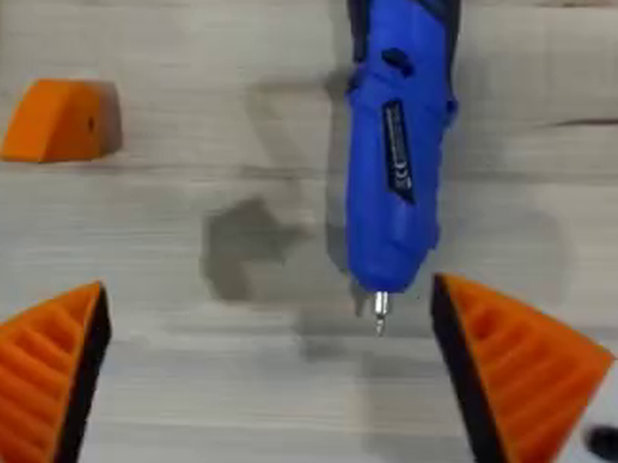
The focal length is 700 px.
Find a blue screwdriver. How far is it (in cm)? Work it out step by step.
Position in the image: (407, 4)
Edge pixels: (352, 126), (449, 126)
Apparent size = 449 - 352 = 97 px
Actual size ≈ 4.9 cm
Depth = focal length × actual size / apparent size = 700 × 4.9 / 97 = 35.4 cm
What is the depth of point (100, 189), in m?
0.39
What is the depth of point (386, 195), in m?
0.34
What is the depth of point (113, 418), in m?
0.41
